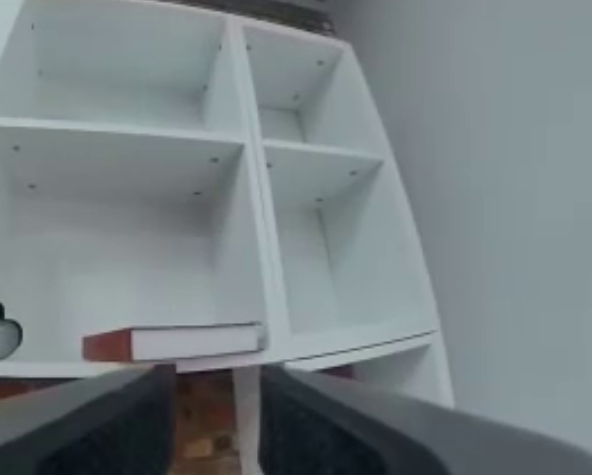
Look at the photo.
Question: Which is nearest the camera out of point 163,44 and point 407,159?
Answer: point 163,44

Question: Say the depth of point 73,179. [m] Just the number.
Answer: 0.503

Question: How much distance separates the camera from point 181,292? [m] Just the number.
Answer: 0.628

Question: What's the 3D distance point 231,123 to point 163,44? [m] Just the number.
Answer: 0.269

Question: distance camera point 53,14
[m] Just the number.
Answer: 0.463

Question: How far back from the lens is point 84,21? [m] Just the number.
Answer: 0.503

Question: Say the depth of point 231,123. [m] Just the number.
Answer: 0.569

